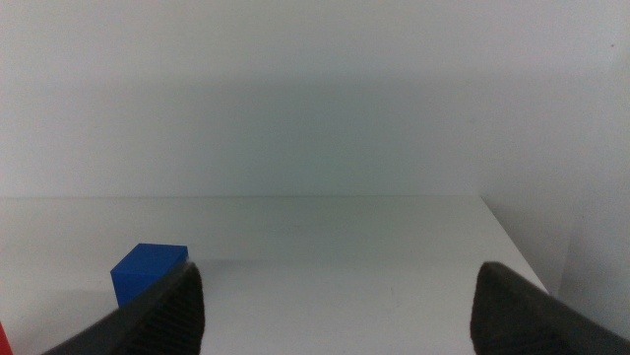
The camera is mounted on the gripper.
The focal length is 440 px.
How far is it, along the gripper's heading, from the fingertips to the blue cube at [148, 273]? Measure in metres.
0.233 meters
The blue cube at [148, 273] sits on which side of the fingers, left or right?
left
